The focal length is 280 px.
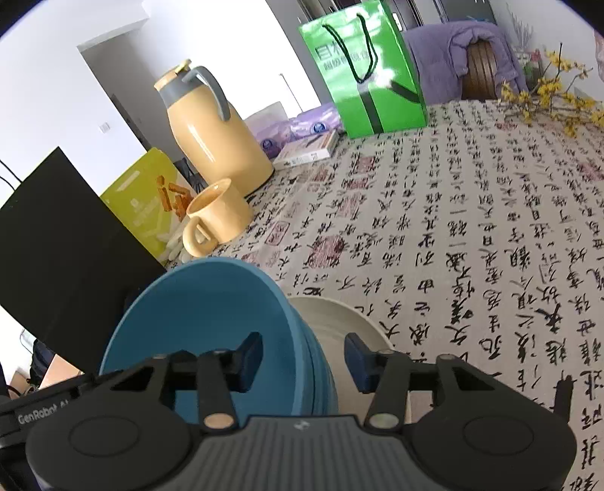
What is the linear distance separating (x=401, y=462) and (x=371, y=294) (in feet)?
0.746

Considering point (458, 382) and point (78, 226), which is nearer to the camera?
point (458, 382)

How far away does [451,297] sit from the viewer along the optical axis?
222mm

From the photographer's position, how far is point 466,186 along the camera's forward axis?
0.986 ft

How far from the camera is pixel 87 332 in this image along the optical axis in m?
0.348

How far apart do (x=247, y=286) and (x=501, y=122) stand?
528mm

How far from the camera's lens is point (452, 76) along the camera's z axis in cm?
75.7

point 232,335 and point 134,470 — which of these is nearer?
point 134,470

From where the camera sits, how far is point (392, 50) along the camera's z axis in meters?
0.361

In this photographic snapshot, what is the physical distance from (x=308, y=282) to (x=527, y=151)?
14.98 inches

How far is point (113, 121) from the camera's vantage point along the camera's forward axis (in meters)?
1.960

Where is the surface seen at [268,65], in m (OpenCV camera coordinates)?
(-0.343, -2.063, 2.227)

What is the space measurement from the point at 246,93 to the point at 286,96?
463mm

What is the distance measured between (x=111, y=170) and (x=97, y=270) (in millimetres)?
2431

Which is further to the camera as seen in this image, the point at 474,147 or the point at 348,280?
the point at 474,147

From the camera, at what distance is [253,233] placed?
1.437ft

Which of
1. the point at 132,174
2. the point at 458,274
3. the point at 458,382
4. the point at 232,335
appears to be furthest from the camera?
the point at 132,174

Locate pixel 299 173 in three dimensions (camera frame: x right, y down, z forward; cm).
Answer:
(-0.7, -19.2, 52.1)

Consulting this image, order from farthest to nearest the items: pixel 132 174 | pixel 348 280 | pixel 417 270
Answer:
1. pixel 132 174
2. pixel 348 280
3. pixel 417 270

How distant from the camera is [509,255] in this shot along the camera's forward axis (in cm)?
21.6

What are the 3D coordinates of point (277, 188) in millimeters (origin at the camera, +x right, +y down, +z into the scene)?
(-49, -159, 516)

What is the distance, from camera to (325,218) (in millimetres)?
382

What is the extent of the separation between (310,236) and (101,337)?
0.378m
